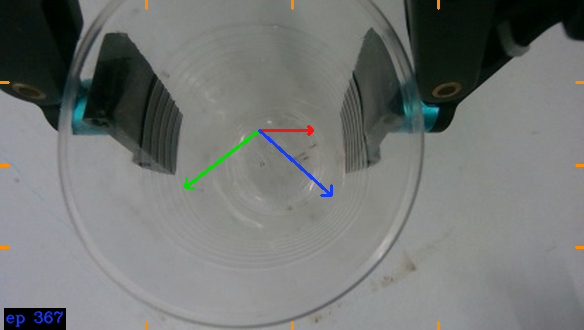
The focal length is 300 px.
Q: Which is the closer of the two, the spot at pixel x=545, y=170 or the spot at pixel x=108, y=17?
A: The spot at pixel x=108, y=17.
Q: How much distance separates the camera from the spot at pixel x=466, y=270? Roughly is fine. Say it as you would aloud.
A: Nineteen centimetres.
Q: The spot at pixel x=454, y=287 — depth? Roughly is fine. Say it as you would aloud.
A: Nineteen centimetres.
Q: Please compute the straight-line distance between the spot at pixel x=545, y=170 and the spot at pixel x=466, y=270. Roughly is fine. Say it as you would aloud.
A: Seven centimetres.
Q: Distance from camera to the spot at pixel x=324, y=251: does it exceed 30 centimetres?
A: No.
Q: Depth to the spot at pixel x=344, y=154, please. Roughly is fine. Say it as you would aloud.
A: Seventeen centimetres.
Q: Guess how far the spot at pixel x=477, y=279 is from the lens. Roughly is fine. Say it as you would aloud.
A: Nineteen centimetres.
